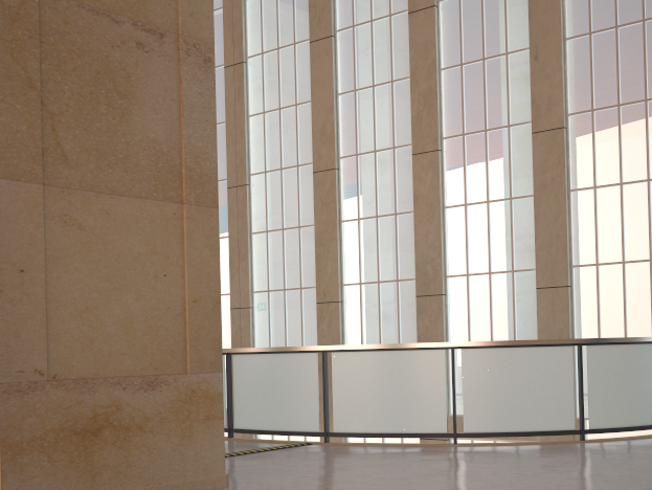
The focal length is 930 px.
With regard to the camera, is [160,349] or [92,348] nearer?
[92,348]

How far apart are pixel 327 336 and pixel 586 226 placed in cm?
775

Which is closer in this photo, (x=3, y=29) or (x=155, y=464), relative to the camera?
(x=3, y=29)

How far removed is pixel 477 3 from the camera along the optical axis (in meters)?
22.4

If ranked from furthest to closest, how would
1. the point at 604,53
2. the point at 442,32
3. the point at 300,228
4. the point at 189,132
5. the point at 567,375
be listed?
the point at 300,228
the point at 442,32
the point at 604,53
the point at 567,375
the point at 189,132

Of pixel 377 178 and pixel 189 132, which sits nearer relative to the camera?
pixel 189 132

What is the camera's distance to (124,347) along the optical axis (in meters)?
10.7

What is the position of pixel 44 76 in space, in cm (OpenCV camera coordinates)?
(-297, -176, 1027)

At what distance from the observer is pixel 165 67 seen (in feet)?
37.9

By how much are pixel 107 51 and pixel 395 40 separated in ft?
45.8

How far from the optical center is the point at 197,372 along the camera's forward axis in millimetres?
11388

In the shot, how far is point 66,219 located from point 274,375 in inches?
302

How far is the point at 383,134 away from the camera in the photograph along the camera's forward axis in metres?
23.9

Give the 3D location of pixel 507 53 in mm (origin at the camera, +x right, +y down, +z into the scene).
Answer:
(4189, -4388, 21699)

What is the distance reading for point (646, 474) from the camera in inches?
445

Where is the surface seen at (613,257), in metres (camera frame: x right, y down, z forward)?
(6.17, 0.25, 19.60)

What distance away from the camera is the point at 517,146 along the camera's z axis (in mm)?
21356

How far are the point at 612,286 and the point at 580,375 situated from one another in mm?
4677

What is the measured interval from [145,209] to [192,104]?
5.09ft

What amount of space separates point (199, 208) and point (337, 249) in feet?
42.4

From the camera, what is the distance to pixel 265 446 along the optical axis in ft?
53.6

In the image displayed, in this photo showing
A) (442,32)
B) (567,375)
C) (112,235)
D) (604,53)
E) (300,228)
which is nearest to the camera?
(112,235)

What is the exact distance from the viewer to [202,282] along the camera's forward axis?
11.6 metres
